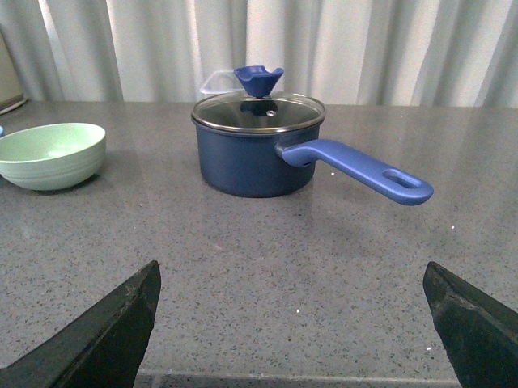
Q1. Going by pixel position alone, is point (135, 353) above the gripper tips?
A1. no

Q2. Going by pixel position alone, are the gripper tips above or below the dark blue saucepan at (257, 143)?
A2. below

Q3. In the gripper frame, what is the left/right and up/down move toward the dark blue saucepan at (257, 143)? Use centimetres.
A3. 1.1 to the left; 5.5 down

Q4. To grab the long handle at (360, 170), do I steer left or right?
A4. right

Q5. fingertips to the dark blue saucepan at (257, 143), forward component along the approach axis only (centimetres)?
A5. 25.8

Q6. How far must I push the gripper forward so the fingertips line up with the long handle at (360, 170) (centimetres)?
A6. 15.1

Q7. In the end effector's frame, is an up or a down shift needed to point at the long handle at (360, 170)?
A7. down

